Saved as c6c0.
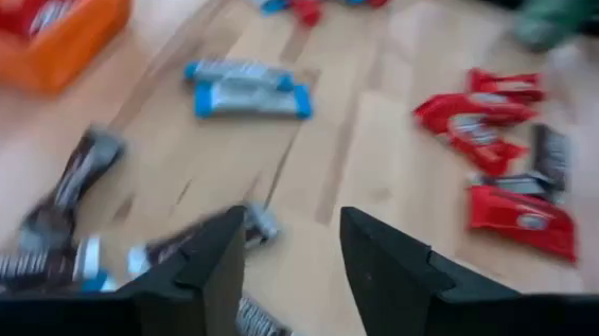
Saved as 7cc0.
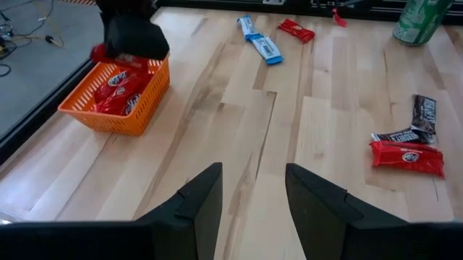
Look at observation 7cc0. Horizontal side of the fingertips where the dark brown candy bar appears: right
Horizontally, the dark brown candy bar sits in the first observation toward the left.
